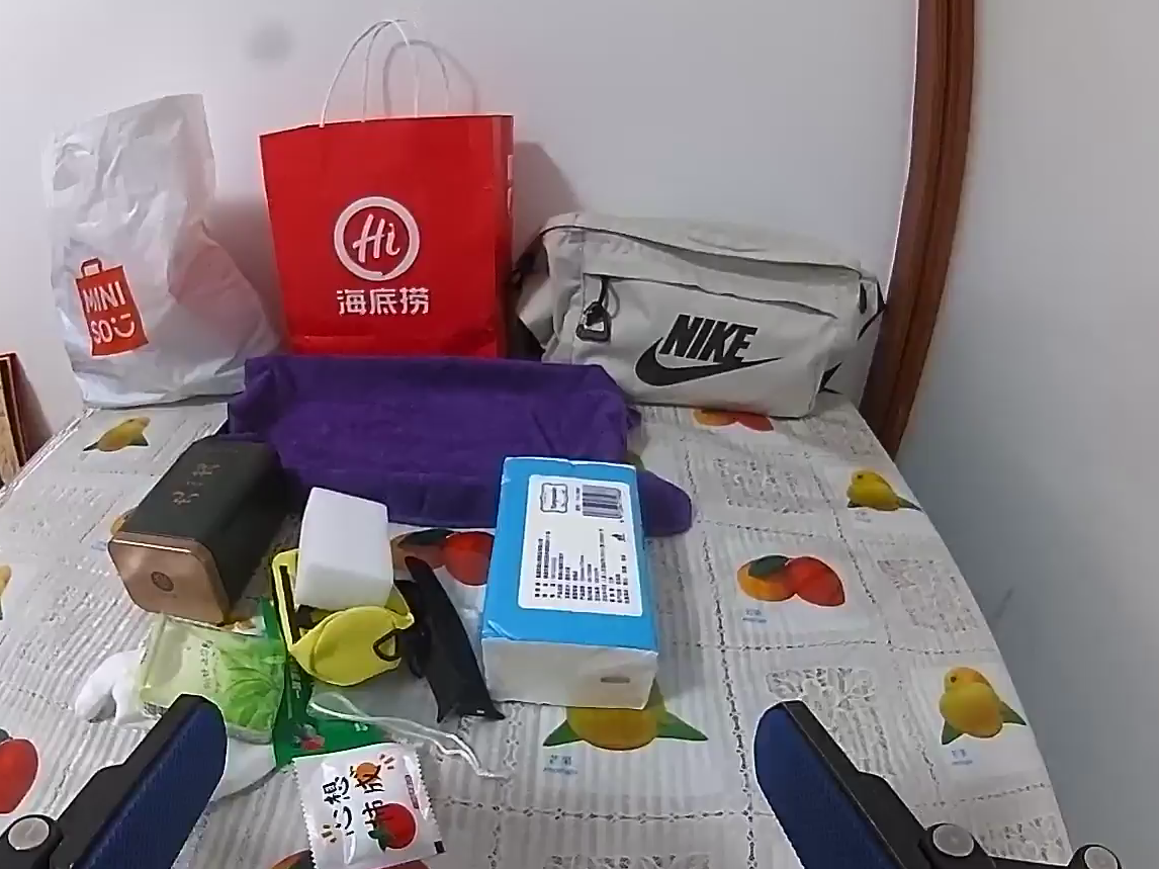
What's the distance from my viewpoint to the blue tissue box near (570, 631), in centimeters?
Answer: 30.0 cm
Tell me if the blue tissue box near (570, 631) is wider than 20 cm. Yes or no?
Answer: no
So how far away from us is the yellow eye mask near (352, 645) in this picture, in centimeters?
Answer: 31.7 cm
